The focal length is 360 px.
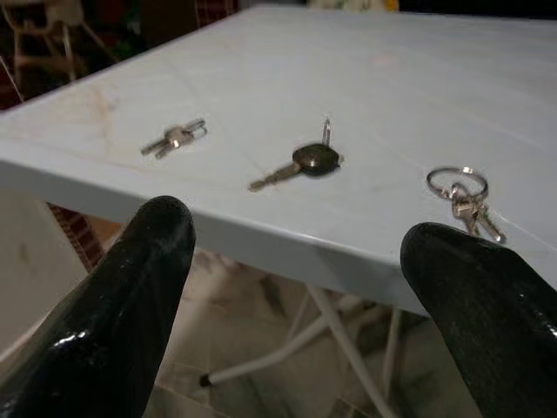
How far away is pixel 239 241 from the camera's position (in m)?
0.25

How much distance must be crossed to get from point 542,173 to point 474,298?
0.845 ft

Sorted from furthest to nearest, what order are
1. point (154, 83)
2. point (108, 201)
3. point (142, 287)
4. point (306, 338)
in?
point (306, 338), point (154, 83), point (108, 201), point (142, 287)

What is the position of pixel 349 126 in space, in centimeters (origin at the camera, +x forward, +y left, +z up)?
(34.4, -6.7, 8.4)

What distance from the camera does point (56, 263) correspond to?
93.8cm

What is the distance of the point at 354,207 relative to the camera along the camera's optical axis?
0.25m

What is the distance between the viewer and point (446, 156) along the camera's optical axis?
294 mm

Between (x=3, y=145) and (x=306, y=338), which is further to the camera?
(x=306, y=338)

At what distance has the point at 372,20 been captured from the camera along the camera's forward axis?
2.779 feet

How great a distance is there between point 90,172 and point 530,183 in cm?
35.1

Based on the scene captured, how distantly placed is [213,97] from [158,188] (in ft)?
0.61

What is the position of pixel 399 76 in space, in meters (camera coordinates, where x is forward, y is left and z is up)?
(0.455, -0.154, 0.178)

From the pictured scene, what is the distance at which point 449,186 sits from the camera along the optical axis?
259mm

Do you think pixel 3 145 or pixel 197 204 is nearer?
pixel 197 204

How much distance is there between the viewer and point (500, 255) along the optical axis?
2.89 inches

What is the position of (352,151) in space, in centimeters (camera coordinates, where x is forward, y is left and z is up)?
(30.6, -6.2, 5.2)

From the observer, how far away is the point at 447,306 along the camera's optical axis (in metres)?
0.08

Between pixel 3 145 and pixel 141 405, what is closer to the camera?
pixel 141 405

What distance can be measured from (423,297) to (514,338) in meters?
0.03

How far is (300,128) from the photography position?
34.4cm

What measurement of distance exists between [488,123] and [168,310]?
0.36 meters

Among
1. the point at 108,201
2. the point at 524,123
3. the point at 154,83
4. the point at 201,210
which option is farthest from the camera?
the point at 154,83

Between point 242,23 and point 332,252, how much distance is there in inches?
31.32
